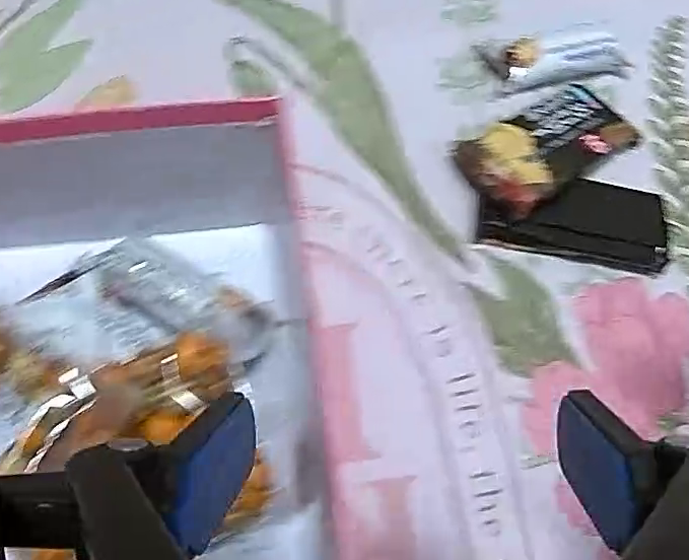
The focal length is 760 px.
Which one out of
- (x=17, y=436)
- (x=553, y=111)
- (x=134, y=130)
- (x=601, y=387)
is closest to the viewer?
(x=17, y=436)

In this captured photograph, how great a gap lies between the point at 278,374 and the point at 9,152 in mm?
170

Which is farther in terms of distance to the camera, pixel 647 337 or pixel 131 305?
pixel 647 337

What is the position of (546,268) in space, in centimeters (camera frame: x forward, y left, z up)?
(42.1, -11.4, 0.6)

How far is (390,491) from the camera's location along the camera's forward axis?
361 mm

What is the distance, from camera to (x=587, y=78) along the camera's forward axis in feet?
1.62

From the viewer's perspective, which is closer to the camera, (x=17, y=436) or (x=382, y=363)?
(x=17, y=436)

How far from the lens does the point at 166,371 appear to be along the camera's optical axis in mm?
321

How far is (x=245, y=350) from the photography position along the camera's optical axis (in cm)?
36.4

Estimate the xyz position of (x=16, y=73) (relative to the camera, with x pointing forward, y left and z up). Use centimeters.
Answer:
(45.6, 21.8, 13.3)

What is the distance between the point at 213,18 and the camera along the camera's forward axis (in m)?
0.49

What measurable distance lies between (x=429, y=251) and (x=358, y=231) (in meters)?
0.04

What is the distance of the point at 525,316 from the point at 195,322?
0.573 feet

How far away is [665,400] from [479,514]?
12.5 centimetres

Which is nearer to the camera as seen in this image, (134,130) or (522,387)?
(134,130)

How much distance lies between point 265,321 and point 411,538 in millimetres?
129

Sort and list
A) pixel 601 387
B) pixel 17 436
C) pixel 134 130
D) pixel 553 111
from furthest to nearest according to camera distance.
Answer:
pixel 553 111
pixel 601 387
pixel 134 130
pixel 17 436

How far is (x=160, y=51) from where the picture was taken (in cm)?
47.3

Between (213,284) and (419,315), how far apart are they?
0.11m

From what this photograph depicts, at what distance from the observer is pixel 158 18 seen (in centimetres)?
48.8

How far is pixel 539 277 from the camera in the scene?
417 millimetres

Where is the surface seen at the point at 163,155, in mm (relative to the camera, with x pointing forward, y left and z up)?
(348, 85, 58)

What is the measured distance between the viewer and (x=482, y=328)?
1.322ft
